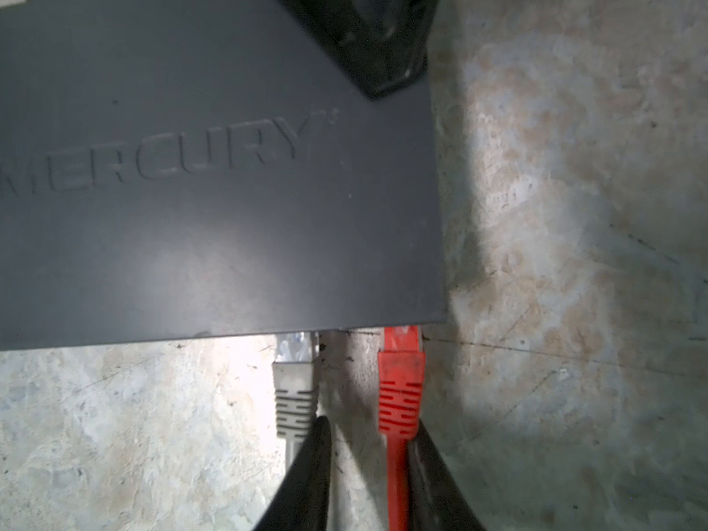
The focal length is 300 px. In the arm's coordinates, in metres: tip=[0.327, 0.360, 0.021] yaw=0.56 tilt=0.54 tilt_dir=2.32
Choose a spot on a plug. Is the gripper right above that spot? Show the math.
Plug: at (402, 368)
Going straight down, the gripper lands at: (363, 418)
Error right in the image ≈ 0.013 m
Error up in the image ≈ 0.021 m
Image right, in the arm's axes = (cos(yaw), sin(yaw)) = (cos(0.56), sin(0.56)) = (0.847, 0.531)
Image up, in the arm's axes = (-sin(yaw), cos(yaw)) = (-0.531, 0.847)
Move = error right × image right + error up × image up = 0.013 × (0.847, 0.531) + 0.021 × (-0.531, 0.847) = (0.000, 0.025) m
Target = tip + move = (0.327, 0.360) + (0.000, 0.025) = (0.327, 0.385) m
Length of the move = √(0.000² + 0.025²) = 0.025 m
Lined up (within 0.02 m)? 0.025 ≥ 0.02, so no
